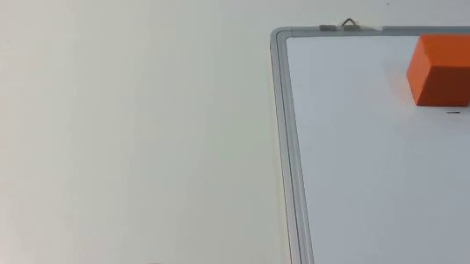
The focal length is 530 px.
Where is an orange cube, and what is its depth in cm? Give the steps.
Position in the image: (439, 65)
Opposite edges: (438, 34), (438, 106)
Size in the image = 106 - 34 = 72 px
Actual size: about 6.9 cm
Depth = focal length * actual size / size in the image = 530 * 6.9 / 72 = 50.8 cm
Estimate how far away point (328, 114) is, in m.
0.530
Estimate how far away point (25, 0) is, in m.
0.690
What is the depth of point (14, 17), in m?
0.664
